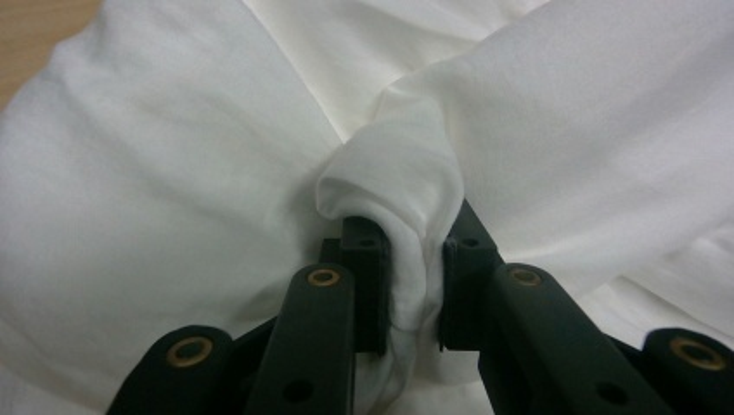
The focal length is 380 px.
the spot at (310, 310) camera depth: 6 cm
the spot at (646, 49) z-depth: 13 cm
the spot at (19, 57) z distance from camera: 14 cm
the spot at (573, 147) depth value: 12 cm
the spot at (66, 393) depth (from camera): 9 cm
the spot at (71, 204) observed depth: 10 cm
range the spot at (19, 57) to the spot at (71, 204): 8 cm
